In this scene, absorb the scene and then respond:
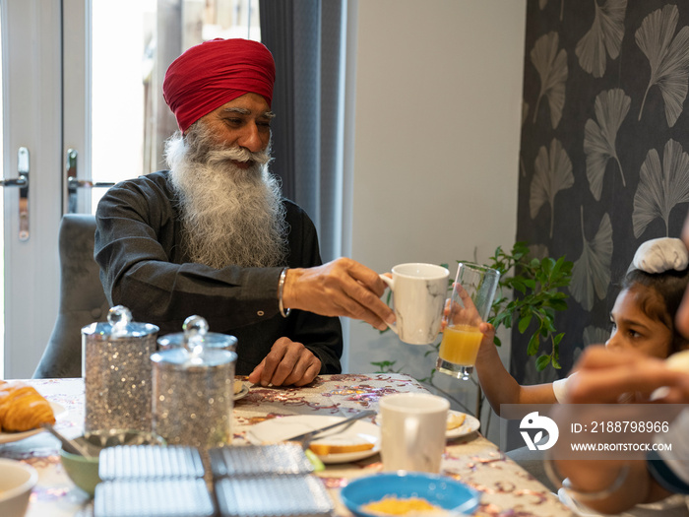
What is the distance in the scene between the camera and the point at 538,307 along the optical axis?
8.50ft

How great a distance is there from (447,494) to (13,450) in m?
0.69

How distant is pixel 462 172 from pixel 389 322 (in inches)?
75.3

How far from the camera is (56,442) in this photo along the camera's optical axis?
116cm

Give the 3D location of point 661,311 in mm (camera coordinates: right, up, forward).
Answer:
(658, -110, 1487)

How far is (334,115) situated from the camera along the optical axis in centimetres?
317

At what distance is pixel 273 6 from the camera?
120 inches

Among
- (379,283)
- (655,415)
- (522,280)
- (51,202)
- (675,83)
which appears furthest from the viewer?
(51,202)

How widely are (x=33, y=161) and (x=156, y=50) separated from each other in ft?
2.37

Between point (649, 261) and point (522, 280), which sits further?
point (522, 280)

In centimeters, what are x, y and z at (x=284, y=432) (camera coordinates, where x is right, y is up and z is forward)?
(-10, -28, 117)

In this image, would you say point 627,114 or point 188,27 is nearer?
point 627,114

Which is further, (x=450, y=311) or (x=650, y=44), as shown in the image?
(x=650, y=44)

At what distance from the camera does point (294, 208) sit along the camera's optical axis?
2.47 m

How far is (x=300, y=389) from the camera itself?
1554 millimetres

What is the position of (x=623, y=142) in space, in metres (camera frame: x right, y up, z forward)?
(0.93, 0.39, 2.40)

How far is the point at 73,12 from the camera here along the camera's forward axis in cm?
310

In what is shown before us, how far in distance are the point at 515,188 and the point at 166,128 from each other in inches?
61.8

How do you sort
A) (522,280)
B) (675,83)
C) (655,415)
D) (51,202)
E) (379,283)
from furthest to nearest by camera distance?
(51,202) → (522,280) → (675,83) → (379,283) → (655,415)

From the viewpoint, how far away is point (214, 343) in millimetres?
1032

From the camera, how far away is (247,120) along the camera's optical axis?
2271 mm

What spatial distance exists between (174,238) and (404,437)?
146 cm

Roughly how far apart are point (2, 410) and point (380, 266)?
6.66 feet
